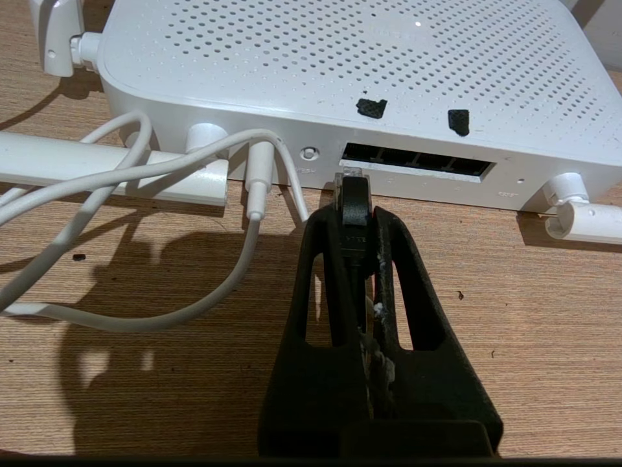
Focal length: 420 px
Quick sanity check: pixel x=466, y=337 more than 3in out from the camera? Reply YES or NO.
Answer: YES.
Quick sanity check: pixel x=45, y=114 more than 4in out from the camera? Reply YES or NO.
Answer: YES.
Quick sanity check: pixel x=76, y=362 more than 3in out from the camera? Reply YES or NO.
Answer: YES.
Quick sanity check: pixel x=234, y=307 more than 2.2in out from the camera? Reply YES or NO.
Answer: YES.
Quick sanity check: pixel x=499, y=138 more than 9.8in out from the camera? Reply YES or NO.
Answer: NO.
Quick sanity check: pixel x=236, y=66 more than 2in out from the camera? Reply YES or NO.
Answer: YES.
